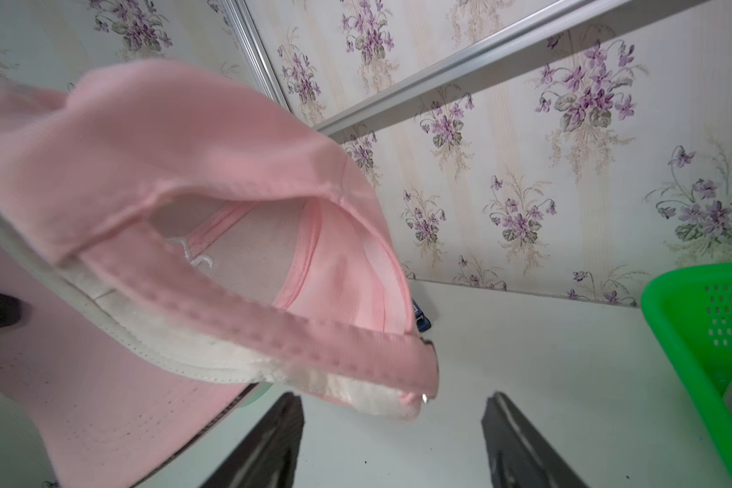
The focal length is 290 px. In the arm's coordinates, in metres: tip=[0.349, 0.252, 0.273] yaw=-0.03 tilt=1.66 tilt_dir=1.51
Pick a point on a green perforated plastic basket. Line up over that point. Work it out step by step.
Green perforated plastic basket: pixel (717, 310)
Where the gripper would land: below the picture
Error right in the picture ≈ 0.298 m
Error up in the picture ≈ 0.199 m
Picture right, in the arm's axes = (cos(yaw), sin(yaw)) = (cos(-0.03), sin(-0.03)) = (1.000, -0.030)
Picture up, in the arm's axes = (-sin(yaw), cos(yaw)) = (0.030, 1.000)
Move = error right × picture right + error up × picture up = 0.298 × (1.000, -0.030) + 0.199 × (0.030, 1.000) = (0.304, 0.190) m
New position = tip + move = (0.349, 0.252) + (0.304, 0.190) = (0.653, 0.442) m
Distance to move = √(0.304² + 0.190²) = 0.358 m
Lined up before moving (within 0.02 m)? 0.358 ≥ 0.02, so no
